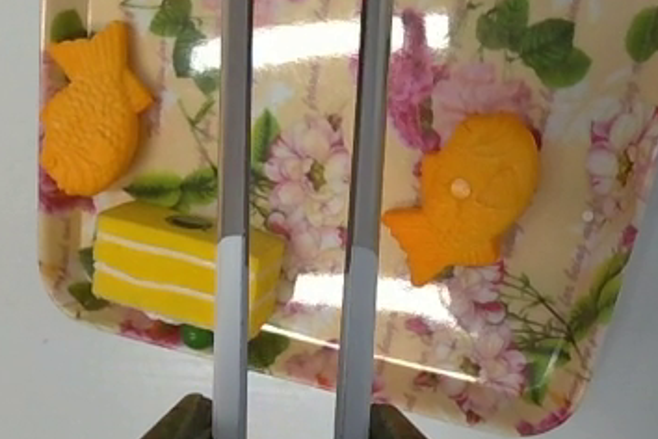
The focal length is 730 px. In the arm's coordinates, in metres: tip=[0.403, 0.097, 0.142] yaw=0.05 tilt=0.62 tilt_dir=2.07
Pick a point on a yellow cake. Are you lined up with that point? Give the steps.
Yellow cake: at (186, 265)
Going straight down, the gripper lands at: (397, 267)
Error right in the image: about -0.070 m
Error up in the image: about 0.002 m
Image right, in the arm's axes = (cos(yaw), sin(yaw)) = (cos(0.05), sin(0.05)) = (0.999, 0.050)
Image up, in the arm's axes = (-sin(yaw), cos(yaw)) = (-0.050, 0.999)
Move = error right * image right + error up * image up = -0.070 * (0.999, 0.050) + 0.002 * (-0.050, 0.999) = (-0.070, -0.002) m
Target = tip + move = (0.403, 0.097) + (-0.070, -0.002) = (0.333, 0.095) m
Distance to move = sqrt((-0.070)^2 + (-0.002)^2) = 0.070 m
Lined up (within 0.02 m)? 0.070 >= 0.02, so no
